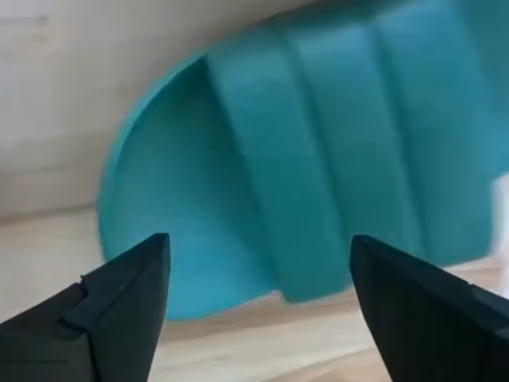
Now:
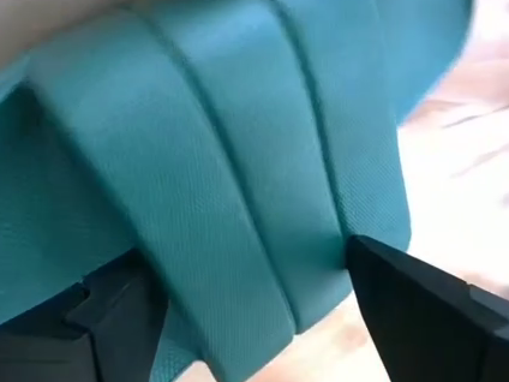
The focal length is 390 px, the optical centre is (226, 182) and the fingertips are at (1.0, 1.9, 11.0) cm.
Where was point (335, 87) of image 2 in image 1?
[419, 102]
